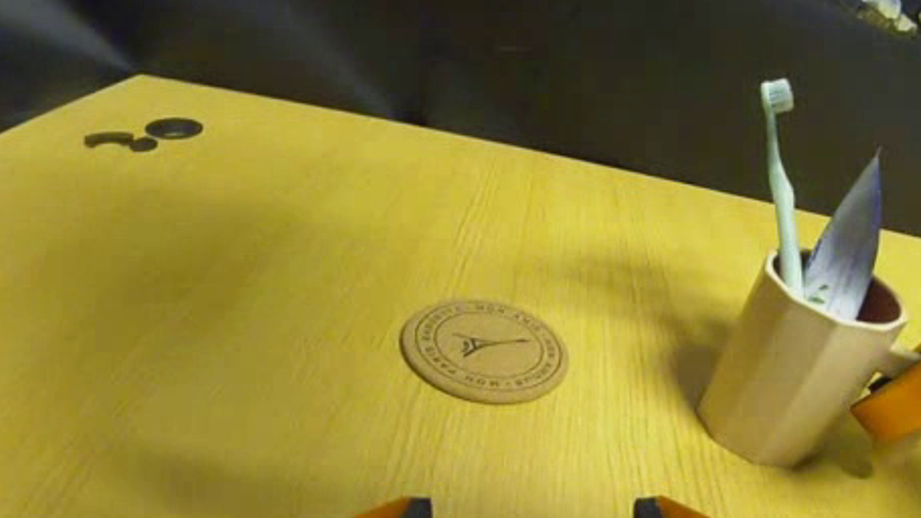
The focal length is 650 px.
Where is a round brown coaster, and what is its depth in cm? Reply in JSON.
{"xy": [480, 351], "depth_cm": 35.0}
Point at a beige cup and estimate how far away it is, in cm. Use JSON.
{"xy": [804, 355], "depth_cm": 27.6}
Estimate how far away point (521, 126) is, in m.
0.667
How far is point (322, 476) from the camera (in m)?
0.240
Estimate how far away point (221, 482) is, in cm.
21.8
